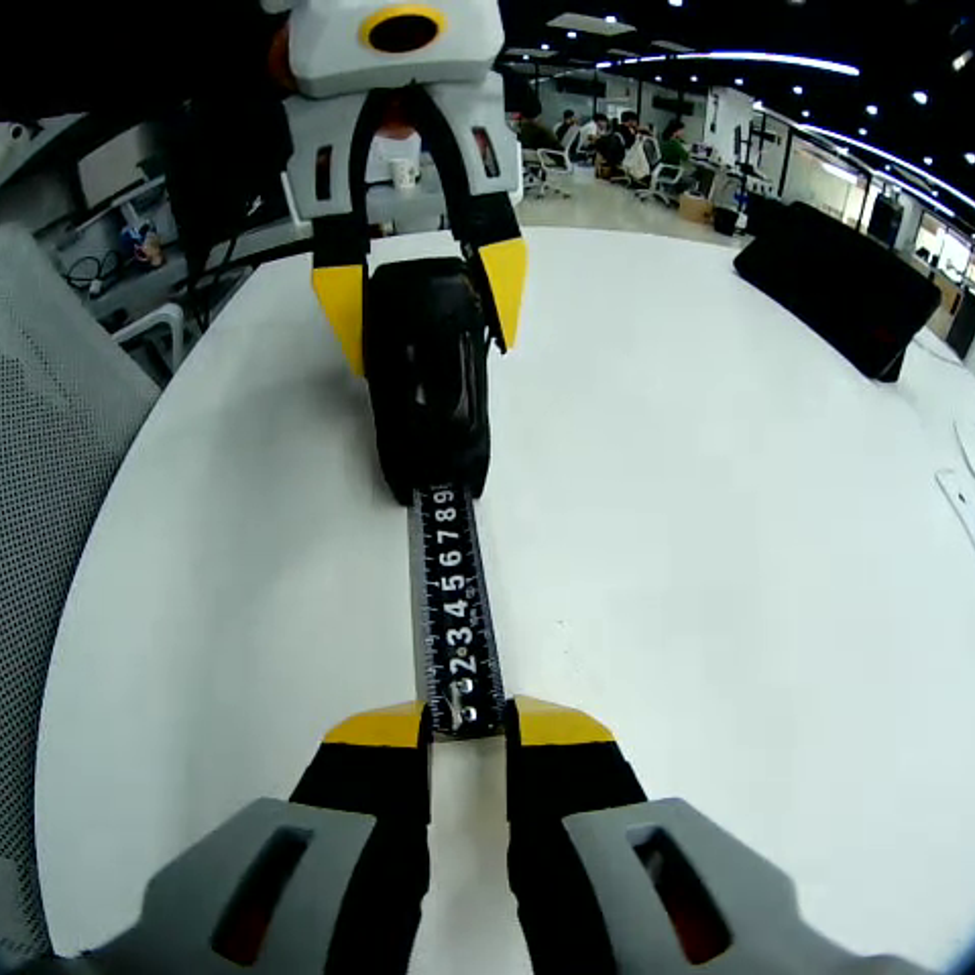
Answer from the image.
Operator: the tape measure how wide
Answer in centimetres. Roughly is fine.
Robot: It's about 2 centimetres across.
